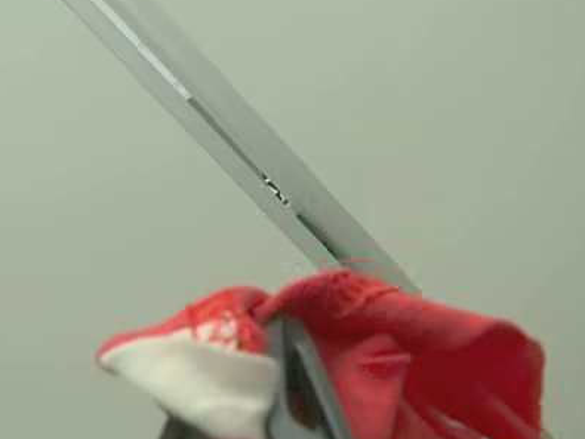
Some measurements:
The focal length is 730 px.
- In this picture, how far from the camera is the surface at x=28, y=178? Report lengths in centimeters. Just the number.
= 62.3
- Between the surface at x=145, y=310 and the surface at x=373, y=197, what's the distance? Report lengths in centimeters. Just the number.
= 32.1
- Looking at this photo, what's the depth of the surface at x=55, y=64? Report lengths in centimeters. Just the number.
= 68.8
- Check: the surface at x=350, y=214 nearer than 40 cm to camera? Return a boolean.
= False
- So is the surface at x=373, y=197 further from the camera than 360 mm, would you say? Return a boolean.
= True
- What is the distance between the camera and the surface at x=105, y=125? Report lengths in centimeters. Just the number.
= 68.9
